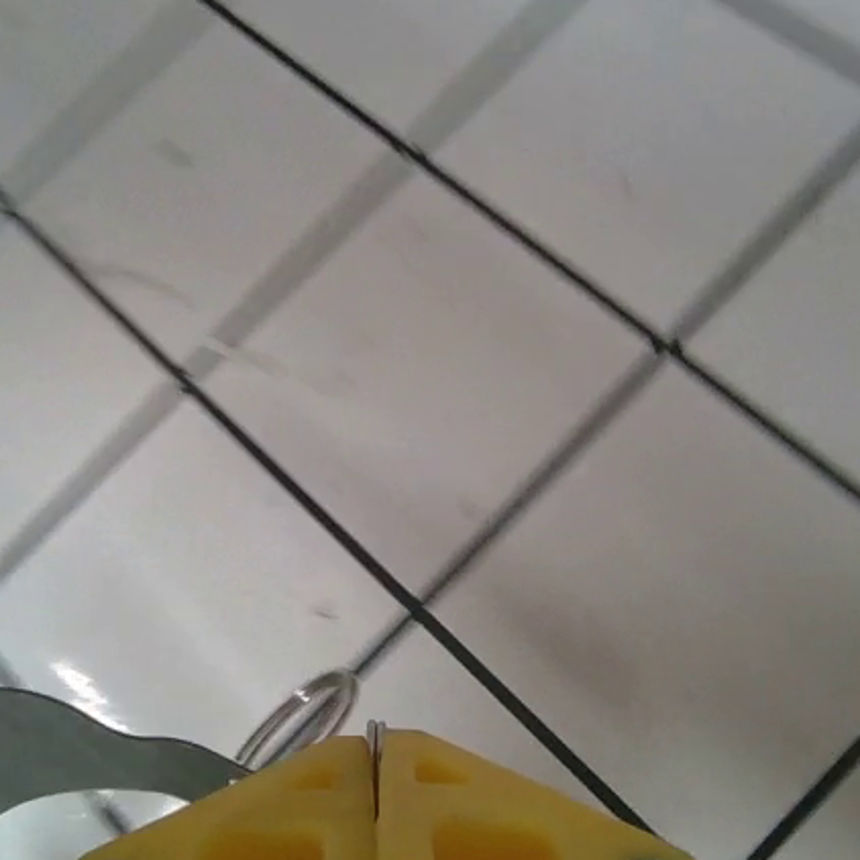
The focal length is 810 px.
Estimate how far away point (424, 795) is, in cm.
7.5
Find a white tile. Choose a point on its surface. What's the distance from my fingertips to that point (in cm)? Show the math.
Where the fingertips would meet: pixel (375, 780), depth ≈ 9.3 cm
White tile: pixel (647, 174), depth ≈ 23.5 cm
Ahead = object depth − fingertip depth = 23.5 − 9.3 = 14.2 cm
Right of the fingertips ≈ 8.3 cm
Down from the fingertips ≈ -12.5 cm
Straight-line distance = √(ahead² + right² + down²) = √(14.2² + 8.3² + (-12.5)²) = 20.7 cm
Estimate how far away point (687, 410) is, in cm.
21.8
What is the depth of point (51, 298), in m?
0.26
